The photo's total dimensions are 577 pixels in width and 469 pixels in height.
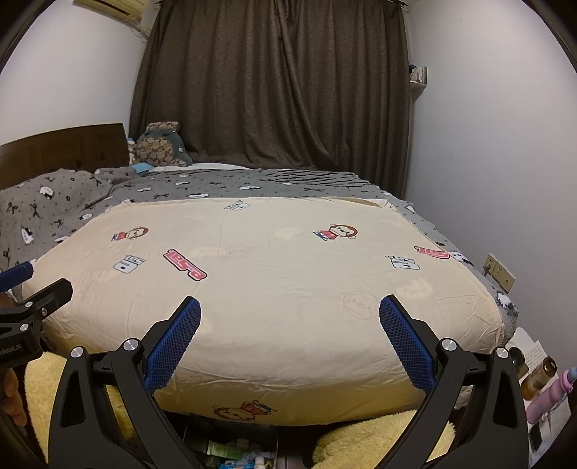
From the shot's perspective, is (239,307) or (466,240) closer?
(239,307)

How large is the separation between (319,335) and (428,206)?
1723 mm

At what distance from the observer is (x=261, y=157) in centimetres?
167.3

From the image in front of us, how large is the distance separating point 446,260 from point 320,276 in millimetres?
314

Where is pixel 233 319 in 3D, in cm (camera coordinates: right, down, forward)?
(-7.7, 11.5, 29.3)

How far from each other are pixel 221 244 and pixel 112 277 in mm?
261

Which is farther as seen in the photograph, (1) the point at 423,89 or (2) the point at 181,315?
(1) the point at 423,89

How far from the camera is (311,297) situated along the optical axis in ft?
1.111

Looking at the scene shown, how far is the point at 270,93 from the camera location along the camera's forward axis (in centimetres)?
148.8

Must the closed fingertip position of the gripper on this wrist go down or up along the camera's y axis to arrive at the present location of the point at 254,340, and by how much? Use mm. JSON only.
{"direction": "down", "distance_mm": 98}

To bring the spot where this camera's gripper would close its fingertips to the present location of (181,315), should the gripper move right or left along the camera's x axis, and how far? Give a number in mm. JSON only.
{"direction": "left", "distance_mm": 50}

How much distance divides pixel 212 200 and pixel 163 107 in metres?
1.531

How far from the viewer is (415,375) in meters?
0.066

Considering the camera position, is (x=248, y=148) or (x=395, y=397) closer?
(x=395, y=397)

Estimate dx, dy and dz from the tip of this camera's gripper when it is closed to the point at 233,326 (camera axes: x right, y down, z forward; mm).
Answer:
(-76, 85, 153)

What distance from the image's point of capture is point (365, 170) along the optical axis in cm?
177.1

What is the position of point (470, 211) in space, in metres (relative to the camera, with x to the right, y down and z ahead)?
(1.164, -0.169, 1.066)

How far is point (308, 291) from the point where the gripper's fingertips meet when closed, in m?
0.233

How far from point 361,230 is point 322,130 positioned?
4.463ft

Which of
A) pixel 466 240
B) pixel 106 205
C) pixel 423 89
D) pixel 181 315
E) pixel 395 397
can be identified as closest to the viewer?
pixel 181 315

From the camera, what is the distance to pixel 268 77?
1.424m

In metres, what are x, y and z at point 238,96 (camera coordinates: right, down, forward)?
(-0.397, -1.134, 1.506)

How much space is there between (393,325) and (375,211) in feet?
2.274

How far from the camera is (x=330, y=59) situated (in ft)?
4.472

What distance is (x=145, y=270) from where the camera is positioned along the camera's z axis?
374 millimetres

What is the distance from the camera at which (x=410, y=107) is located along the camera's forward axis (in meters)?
1.567

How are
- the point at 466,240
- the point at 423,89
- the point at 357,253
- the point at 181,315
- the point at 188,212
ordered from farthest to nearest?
the point at 423,89, the point at 466,240, the point at 188,212, the point at 357,253, the point at 181,315
